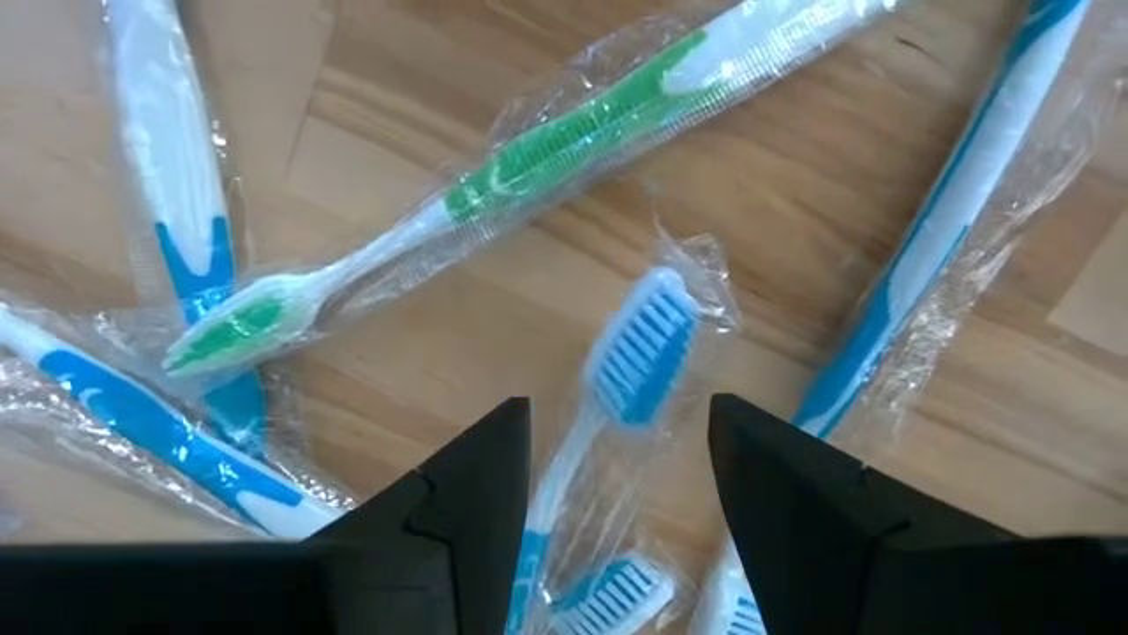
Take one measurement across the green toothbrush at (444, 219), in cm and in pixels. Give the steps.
Actual span ~ 14.1 cm
Endpoints: (175, 375), (772, 32)
Span in pixels = sqrt((772 - 175)**2 + (375 - 32)**2) = 689 px
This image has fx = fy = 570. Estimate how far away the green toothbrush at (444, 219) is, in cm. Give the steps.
Distance from the camera = focal length * actual span / span in pixels = 570 * 14.1 / 689 = 11.7 cm
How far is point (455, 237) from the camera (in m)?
0.124
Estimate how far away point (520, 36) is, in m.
0.116
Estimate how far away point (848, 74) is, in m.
0.116
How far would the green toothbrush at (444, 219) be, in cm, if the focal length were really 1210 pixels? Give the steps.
Distance from the camera = focal length * actual span / span in pixels = 1210 * 14.1 / 689 = 24.8 cm
